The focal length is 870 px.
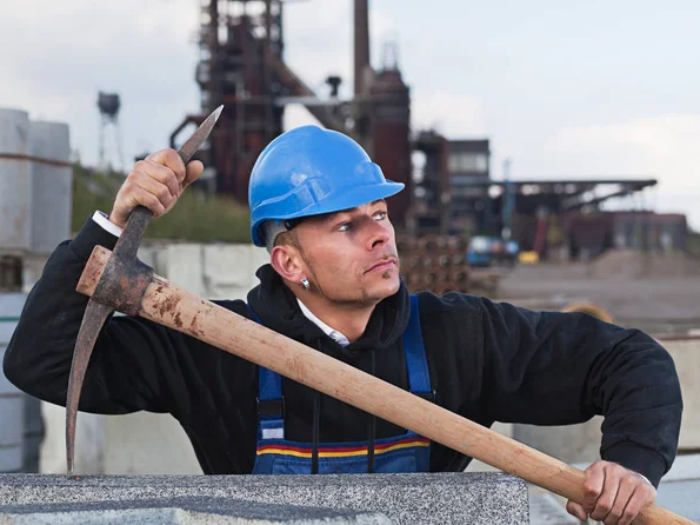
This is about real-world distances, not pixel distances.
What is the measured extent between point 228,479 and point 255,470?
0.45 meters

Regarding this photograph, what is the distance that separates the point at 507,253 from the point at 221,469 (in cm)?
3576

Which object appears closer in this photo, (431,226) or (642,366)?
(642,366)

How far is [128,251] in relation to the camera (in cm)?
197

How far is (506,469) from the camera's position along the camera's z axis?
6.38ft

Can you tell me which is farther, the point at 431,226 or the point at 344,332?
the point at 431,226

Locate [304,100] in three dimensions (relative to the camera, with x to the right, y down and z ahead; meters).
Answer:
(-1.21, -4.26, 23.03)

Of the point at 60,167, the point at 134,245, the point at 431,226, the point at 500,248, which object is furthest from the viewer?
the point at 500,248

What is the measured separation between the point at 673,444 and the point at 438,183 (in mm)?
24881

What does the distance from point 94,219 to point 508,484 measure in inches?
44.1

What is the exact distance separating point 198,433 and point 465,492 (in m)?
0.94

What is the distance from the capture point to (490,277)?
16951 millimetres

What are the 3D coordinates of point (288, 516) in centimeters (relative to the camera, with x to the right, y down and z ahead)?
(-10, 40, 138)

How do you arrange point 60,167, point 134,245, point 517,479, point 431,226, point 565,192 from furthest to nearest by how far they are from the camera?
point 565,192
point 431,226
point 60,167
point 134,245
point 517,479

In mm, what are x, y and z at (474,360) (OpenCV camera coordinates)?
(330, 260, 2314)

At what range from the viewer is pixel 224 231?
8.98 m

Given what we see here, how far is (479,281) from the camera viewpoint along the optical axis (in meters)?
16.8

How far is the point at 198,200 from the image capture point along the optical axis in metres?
10.0

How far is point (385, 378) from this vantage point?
225 centimetres

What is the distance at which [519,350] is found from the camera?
2345 mm

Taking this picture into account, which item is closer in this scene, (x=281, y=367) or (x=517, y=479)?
(x=517, y=479)

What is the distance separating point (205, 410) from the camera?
7.55 feet

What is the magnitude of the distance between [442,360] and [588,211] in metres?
48.5
